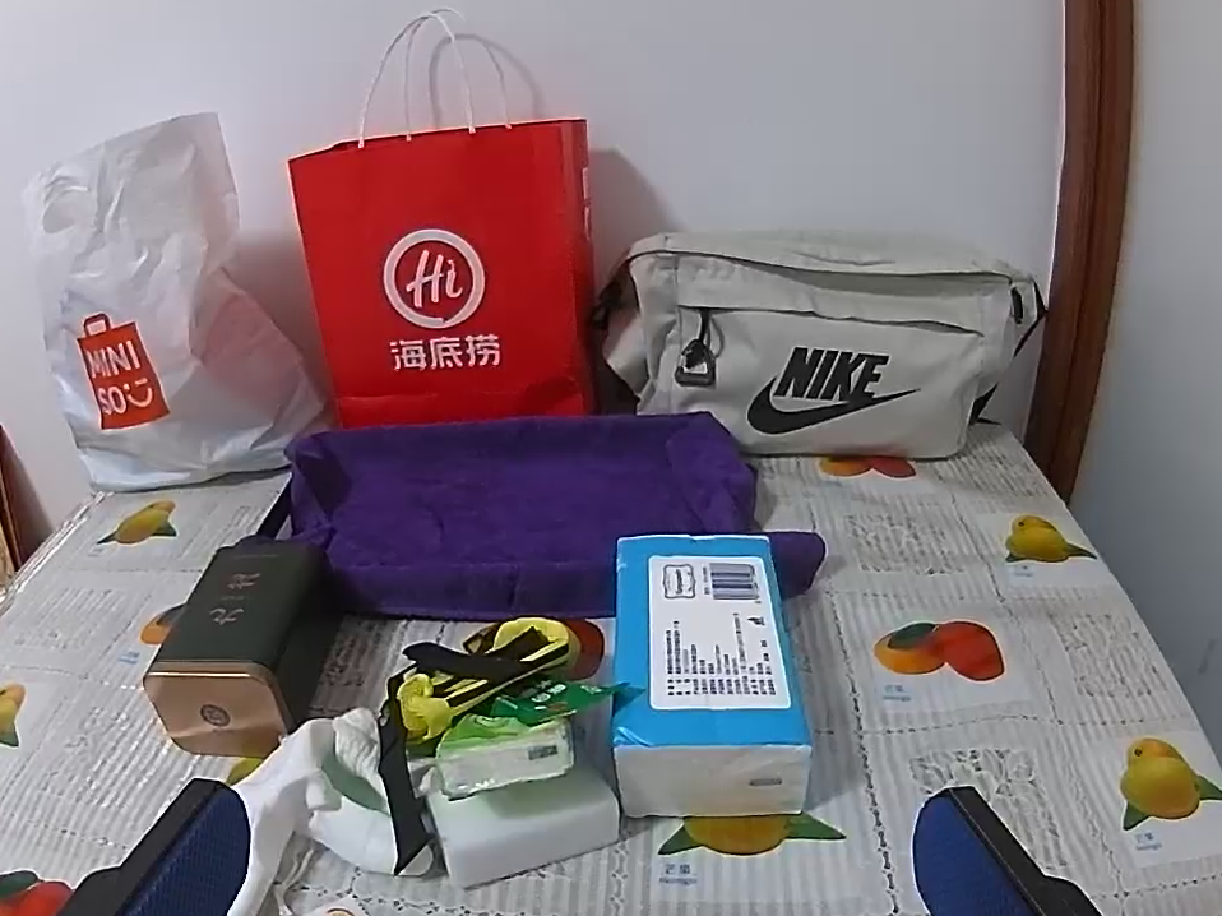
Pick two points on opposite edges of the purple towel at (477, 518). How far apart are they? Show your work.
Physical span ≈ 34.5 cm
Opposite edges: (292, 523), (753, 512)
Span in the image = √((753 − 292)² + (523 − 512)²) = 461 px
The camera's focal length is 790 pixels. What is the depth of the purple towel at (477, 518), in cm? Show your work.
Distance = focal length × physical span ÷ span in the image = 790 × 34.5 ÷ 461 = 59.1 cm
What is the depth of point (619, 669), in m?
0.372
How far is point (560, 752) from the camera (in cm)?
31.4
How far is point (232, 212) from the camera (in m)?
0.569
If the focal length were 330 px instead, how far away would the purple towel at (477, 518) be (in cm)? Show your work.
Distance = focal length × physical span ÷ span in the image = 330 × 34.5 ÷ 461 = 24.7 cm
